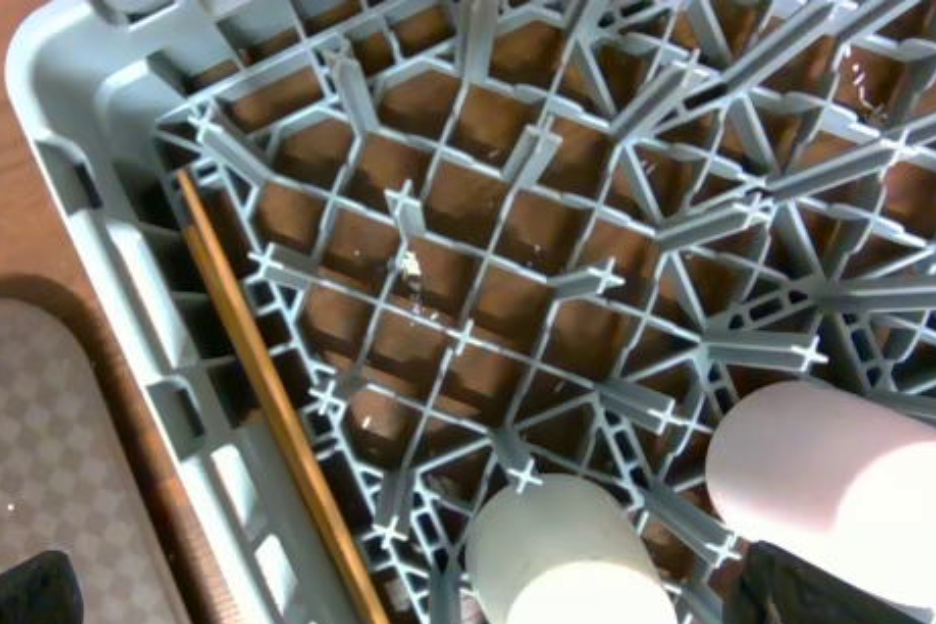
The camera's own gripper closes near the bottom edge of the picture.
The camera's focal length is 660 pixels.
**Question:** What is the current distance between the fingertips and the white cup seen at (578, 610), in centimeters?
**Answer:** 14.7cm.

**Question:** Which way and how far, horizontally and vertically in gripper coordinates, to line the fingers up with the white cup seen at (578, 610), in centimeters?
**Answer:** Right: 6.1cm; down: 9.5cm.

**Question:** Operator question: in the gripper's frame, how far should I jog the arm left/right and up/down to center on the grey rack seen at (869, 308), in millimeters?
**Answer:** Right: 194mm; down: 20mm.

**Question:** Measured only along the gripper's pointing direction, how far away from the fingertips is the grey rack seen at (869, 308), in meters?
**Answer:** 0.184m.

